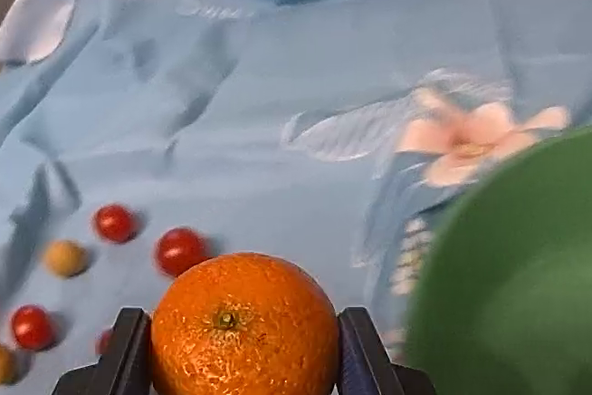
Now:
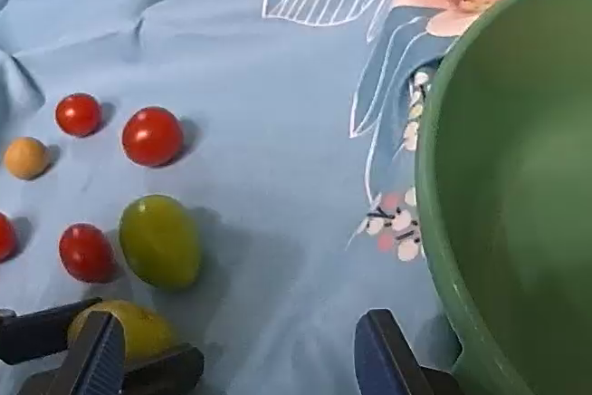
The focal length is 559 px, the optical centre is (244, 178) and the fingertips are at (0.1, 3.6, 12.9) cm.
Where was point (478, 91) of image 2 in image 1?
[473, 242]
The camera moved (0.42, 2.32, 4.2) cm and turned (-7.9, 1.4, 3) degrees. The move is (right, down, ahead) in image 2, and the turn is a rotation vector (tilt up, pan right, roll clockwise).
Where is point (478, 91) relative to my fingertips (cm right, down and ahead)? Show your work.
Match in image 1: (473, 242)
Lens distortion: too large to triangulate
Estimated depth ≈ 16.9 cm
Right of the camera ≈ 7.6 cm
Down from the camera ≈ -2.9 cm
Offset = (right, down, depth) - fingertips = (7.6, -2.9, 16.9) - (0.1, 3.6, 12.9) = (7.5, -6.5, 4.0) cm
Between the fingers? no
